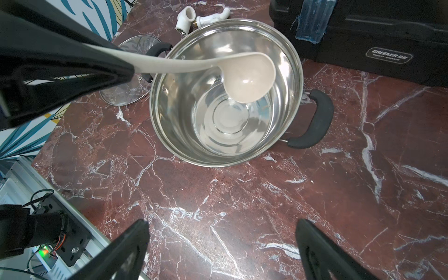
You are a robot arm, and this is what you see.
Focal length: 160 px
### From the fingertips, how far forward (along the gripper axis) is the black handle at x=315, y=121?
13.1 centimetres.

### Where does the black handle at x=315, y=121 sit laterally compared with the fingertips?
Right: 12.3 centimetres.

